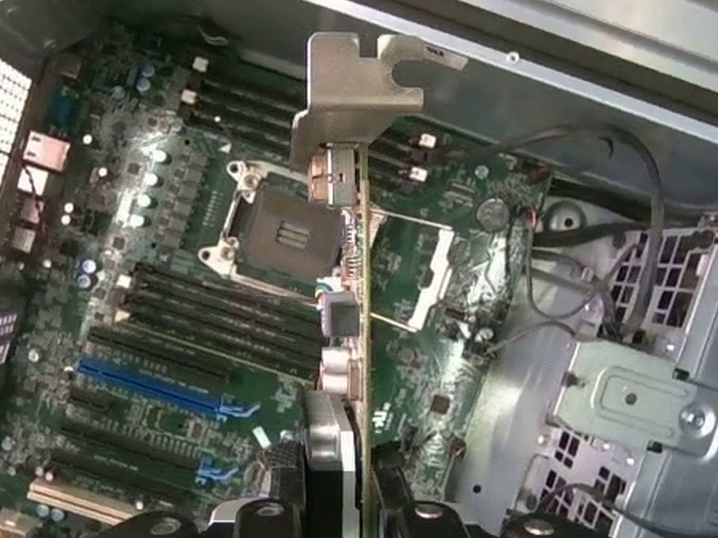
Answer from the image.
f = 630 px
> Answer this for the image: the big green main board @ 112,204 closer to the camera than the silver metal end bracket @ 352,94?
No.
> Depth of the point at 24,198 from the viewer?
About 350 mm.
> Which object, the point at 710,50 or the point at 287,494, has more distance to the camera?
The point at 710,50.
